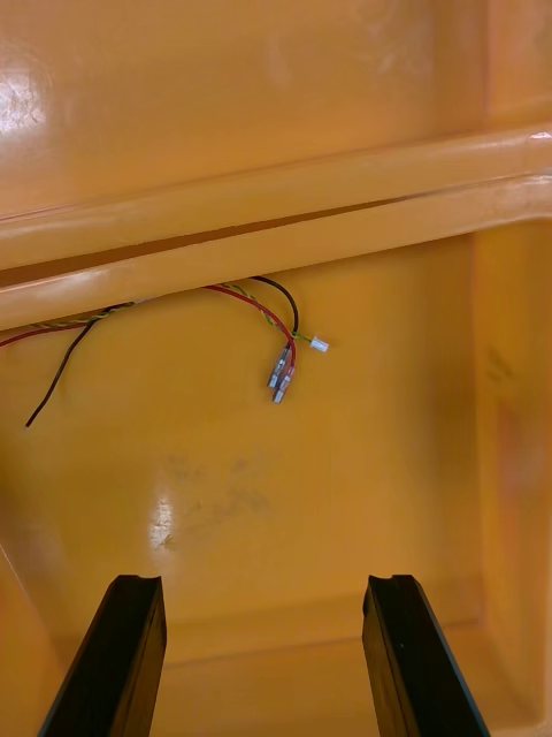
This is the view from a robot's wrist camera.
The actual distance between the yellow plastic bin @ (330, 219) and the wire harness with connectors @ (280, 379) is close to ten centimetres.
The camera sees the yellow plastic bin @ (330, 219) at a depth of sixteen centimetres.
